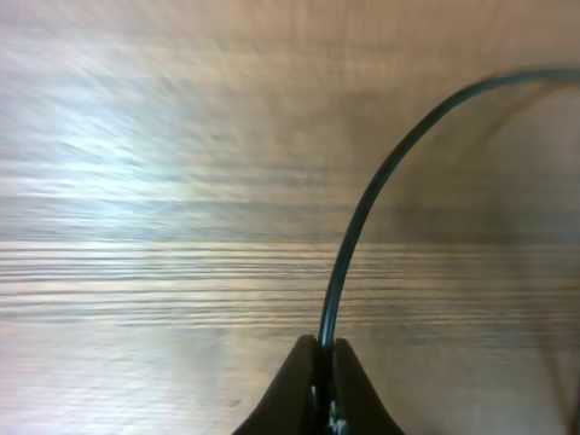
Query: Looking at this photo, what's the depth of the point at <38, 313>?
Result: About 146mm.
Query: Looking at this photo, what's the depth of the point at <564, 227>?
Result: About 145mm.
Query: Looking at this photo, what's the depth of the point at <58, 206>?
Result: About 144mm.
